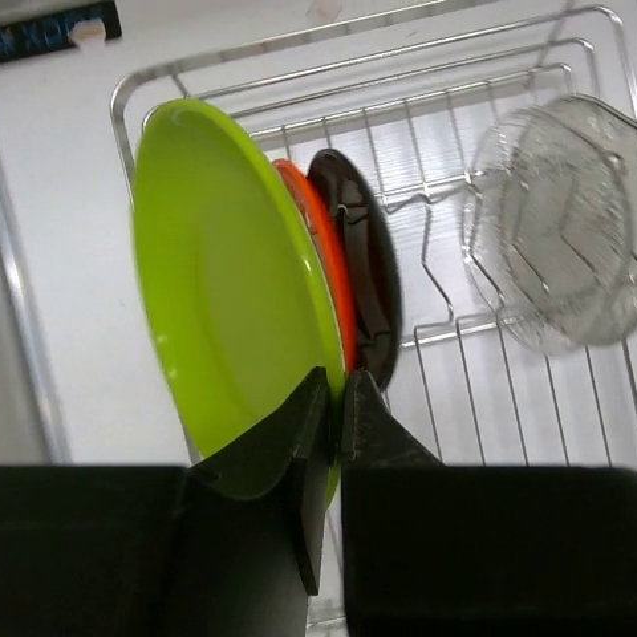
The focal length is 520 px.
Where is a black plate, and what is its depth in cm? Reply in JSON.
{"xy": [340, 185], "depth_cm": 28.3}
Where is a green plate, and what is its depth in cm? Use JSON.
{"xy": [240, 311], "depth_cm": 20.9}
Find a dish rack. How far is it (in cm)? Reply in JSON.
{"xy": [429, 72], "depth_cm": 38.9}
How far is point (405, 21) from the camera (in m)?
0.389
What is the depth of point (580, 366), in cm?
40.1
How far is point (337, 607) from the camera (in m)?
0.409
